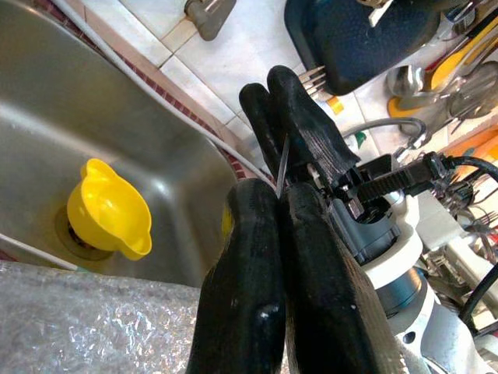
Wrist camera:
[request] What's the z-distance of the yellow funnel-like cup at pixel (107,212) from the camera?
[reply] 42.5 cm
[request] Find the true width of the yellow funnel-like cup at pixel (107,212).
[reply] 11.9 cm
